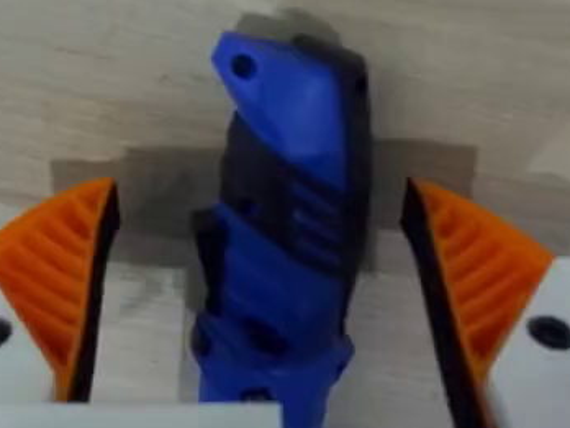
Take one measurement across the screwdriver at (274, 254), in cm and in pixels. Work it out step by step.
True size ≈ 5.3 cm
Endpoints: (197, 246), (360, 264)
Size in pixels = √((360 - 197)² + (264 - 246)²) = 164 px
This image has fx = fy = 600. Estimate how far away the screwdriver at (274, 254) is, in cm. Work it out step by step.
Distance from the camera = focal length · true size / size in pixels = 600 · 5.3 / 164 = 19.4 cm
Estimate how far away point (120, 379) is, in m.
0.256
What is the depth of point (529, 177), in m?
0.215
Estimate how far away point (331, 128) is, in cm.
18.1
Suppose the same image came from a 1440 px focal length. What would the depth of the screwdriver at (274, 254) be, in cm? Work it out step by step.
Distance from the camera = focal length · true size / size in pixels = 1440 · 5.3 / 164 = 46.5 cm
